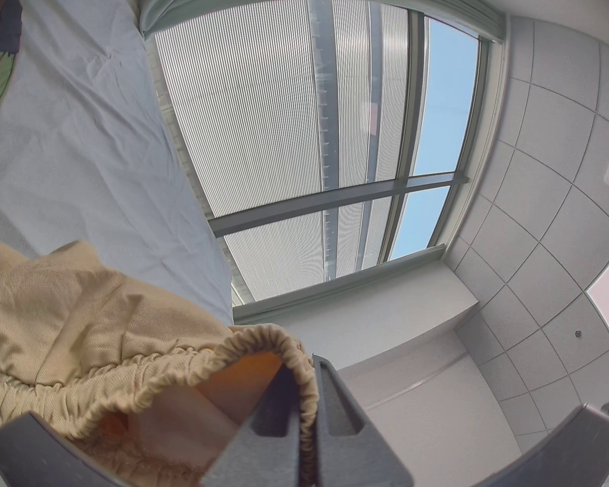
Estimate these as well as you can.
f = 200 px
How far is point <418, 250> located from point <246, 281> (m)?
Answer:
about 2.195m
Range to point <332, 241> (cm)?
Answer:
about 184.1cm
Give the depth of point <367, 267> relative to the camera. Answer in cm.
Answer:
about 219.7cm
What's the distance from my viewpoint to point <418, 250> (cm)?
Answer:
about 248.7cm
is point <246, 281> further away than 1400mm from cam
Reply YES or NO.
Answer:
YES
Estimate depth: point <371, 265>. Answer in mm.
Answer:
about 2323mm
